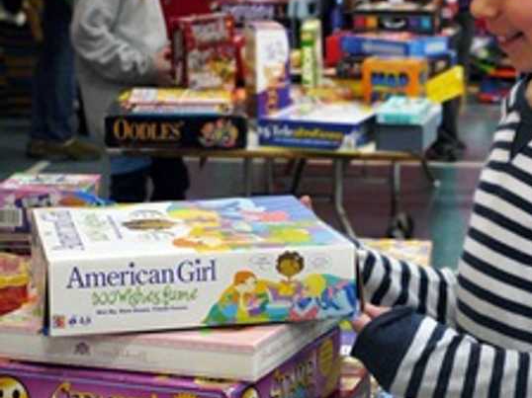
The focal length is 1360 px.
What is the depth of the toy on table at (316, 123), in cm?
380.7
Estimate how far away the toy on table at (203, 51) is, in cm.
395.3
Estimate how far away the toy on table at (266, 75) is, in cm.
385.2
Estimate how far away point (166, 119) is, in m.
3.707
